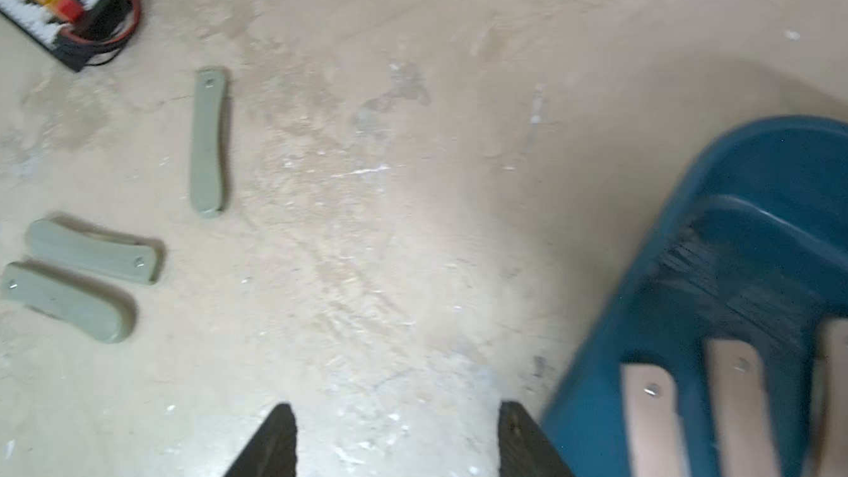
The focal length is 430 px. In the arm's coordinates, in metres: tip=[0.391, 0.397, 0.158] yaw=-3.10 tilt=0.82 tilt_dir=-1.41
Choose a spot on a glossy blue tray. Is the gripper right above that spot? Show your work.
Glossy blue tray: pixel (810, 223)
Going straight down, the gripper lands at: (430, 386)
Error right in the picture ≈ 0.189 m
Error up in the picture ≈ 0.071 m
Picture right, in the arm's axes = (cos(yaw), sin(yaw)) = (cos(-3.10), sin(-3.10)) = (-0.999, -0.042)
Picture up, in the arm's axes = (-sin(yaw), cos(yaw)) = (0.042, -0.999)
Move = error right · picture right + error up · picture up = 0.189 · (-0.999, -0.042) + 0.071 · (0.042, -0.999) = (-0.186, -0.079) m
Target = tip + move = (0.391, 0.397) + (-0.186, -0.079) = (0.205, 0.318) m
Length of the move = √((-0.186)² + (-0.079)²) = 0.202 m
Lined up (within 0.02 m)? 0.202 ≥ 0.02, so no
